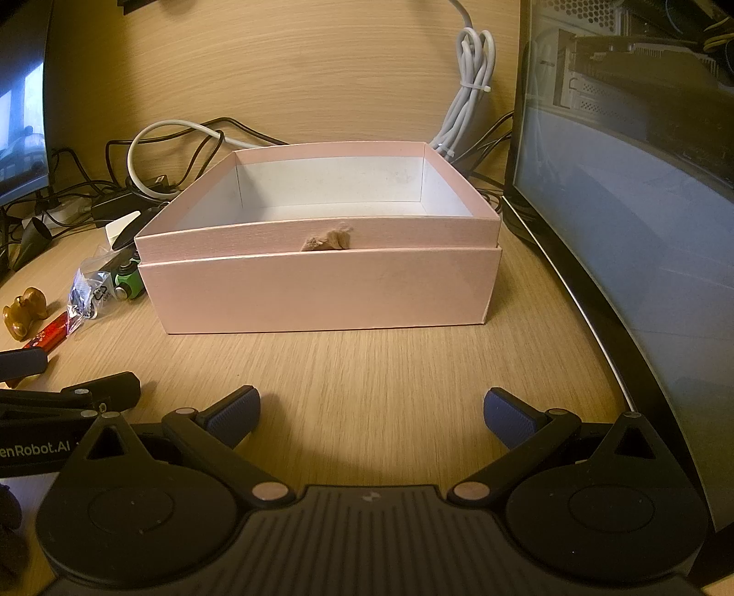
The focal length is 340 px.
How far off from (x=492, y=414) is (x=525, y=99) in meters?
0.279

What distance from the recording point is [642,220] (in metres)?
0.123

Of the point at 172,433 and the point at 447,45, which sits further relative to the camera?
the point at 447,45

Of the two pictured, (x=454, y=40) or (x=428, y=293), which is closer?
(x=428, y=293)

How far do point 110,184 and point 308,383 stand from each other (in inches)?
19.15

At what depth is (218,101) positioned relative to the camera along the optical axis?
333 millimetres

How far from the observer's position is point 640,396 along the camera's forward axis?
11.6 cm

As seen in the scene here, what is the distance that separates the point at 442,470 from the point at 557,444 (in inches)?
2.78

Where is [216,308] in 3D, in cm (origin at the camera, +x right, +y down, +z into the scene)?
(-8.9, -0.3, 18.3)

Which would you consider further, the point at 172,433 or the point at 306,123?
the point at 306,123

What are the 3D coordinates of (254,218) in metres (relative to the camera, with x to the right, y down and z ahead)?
(-0.114, -0.093, 0.310)

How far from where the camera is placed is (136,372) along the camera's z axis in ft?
0.543

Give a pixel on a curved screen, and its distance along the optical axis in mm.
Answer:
(642, 206), 122 mm

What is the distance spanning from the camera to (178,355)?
17.8 centimetres

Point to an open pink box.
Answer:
(321,294)

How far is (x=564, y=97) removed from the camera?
18.2 centimetres

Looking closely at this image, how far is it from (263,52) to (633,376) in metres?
0.449

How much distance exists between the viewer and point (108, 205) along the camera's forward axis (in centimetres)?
33.3

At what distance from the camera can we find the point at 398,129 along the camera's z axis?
35.4 cm
